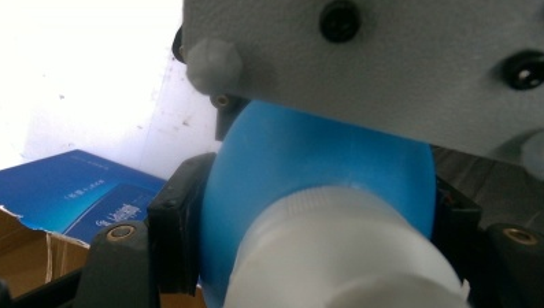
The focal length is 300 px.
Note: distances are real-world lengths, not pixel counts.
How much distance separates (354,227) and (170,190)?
52 mm

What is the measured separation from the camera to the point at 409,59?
5.6 cm

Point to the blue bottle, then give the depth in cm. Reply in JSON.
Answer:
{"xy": [306, 155], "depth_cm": 7.0}

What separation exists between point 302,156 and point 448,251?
46mm

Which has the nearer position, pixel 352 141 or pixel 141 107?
pixel 352 141

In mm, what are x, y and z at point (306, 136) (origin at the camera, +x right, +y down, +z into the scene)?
(8, -4, 71)

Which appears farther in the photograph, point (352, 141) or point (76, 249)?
point (76, 249)

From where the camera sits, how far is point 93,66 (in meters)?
0.35

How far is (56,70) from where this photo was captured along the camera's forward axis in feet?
1.15

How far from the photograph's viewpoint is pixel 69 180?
0.30 m

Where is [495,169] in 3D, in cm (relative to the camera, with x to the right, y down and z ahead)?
(33.1, 2.2, 44.3)

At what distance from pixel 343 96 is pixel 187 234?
51mm

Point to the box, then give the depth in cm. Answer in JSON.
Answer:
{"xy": [66, 196], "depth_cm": 26.8}

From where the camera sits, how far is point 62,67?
1.148 ft

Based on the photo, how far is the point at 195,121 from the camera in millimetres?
361

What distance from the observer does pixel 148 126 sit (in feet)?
1.20

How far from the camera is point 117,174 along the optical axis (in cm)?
34.4

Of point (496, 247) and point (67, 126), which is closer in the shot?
point (496, 247)

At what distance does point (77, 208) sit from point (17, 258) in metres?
0.12
